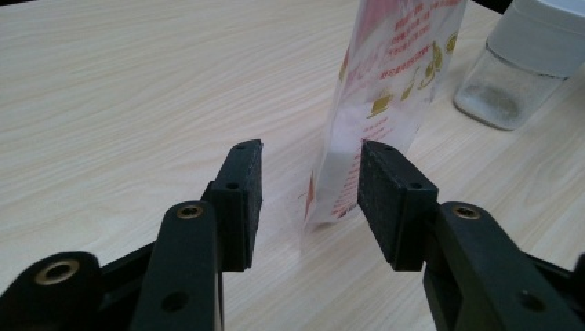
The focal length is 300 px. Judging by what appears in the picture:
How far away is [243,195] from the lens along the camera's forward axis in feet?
0.264

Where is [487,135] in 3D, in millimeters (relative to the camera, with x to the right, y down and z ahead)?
(197, -30, 301)

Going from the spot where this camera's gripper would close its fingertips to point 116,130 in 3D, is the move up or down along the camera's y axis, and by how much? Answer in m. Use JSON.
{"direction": "up", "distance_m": 0.026}

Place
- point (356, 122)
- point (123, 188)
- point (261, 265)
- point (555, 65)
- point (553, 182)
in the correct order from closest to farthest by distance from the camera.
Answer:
point (356, 122)
point (261, 265)
point (123, 188)
point (555, 65)
point (553, 182)

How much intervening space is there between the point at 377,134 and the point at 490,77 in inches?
8.84

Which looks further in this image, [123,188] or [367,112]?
[123,188]

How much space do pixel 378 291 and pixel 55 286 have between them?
0.183 m

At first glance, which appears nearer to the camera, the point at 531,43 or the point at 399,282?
the point at 399,282

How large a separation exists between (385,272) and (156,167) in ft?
0.622

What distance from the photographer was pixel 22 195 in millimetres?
213

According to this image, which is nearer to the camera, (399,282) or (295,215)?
(399,282)

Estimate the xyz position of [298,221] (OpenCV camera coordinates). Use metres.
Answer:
(0.005, 0.041, 0.222)

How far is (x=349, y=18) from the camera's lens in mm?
431

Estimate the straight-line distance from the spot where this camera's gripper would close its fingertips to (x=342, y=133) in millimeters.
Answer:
20

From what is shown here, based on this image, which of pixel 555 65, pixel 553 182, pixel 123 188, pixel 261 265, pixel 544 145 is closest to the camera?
pixel 261 265

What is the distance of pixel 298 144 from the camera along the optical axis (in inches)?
10.60

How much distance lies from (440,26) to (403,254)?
94 mm

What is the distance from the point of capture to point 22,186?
0.217 m

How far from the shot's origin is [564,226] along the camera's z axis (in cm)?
24.2

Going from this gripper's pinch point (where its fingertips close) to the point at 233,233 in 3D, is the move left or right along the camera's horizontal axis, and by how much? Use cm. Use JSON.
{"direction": "left", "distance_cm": 2.1}

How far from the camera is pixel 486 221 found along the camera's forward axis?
0.232 feet

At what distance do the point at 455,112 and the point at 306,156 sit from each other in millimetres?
180

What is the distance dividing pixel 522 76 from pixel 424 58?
0.704ft

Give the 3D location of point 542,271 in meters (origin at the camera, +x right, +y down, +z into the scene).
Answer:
(0.056, 0.023, 0.066)

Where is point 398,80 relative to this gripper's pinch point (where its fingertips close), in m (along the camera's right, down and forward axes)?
(0.037, -0.029, 0.010)

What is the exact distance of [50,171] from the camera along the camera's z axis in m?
0.227

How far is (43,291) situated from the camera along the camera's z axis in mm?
53
